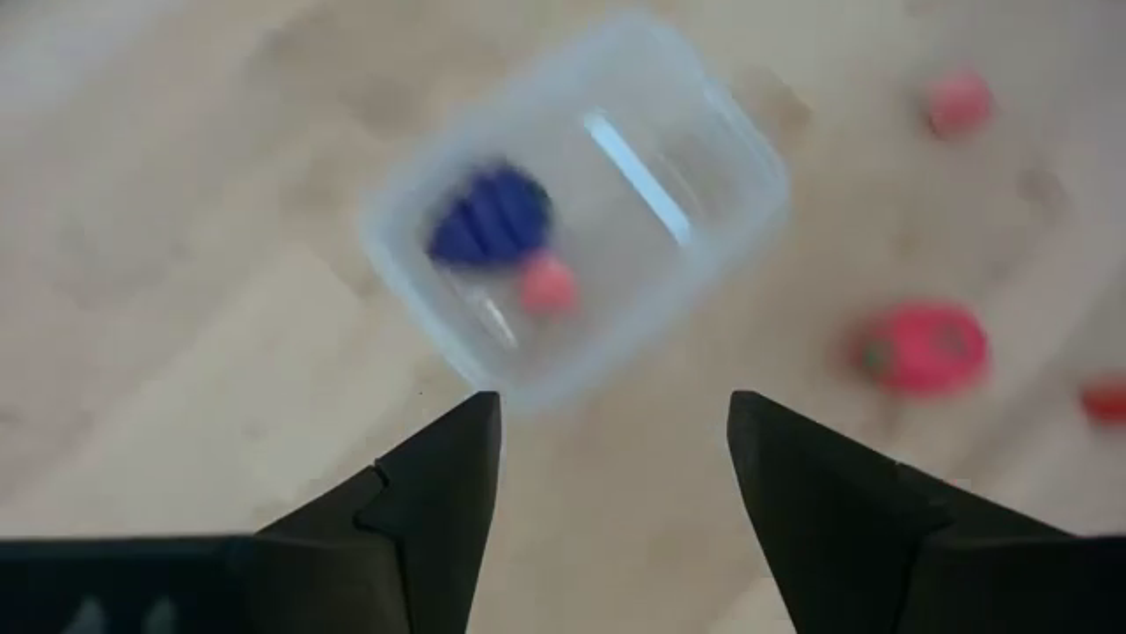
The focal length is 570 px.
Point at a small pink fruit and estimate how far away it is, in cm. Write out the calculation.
Position in the image: (549, 293)
Edges: (548, 254), (548, 312)
Size in pixels = 312 − 254 = 58 px
Actual size ≈ 2.8 cm
Distance = focal length × actual size / size in pixels = 570 × 2.8 / 58 = 27.5 cm
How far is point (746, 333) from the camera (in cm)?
30.5
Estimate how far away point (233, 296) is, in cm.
28.9
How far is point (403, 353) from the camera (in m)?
0.29
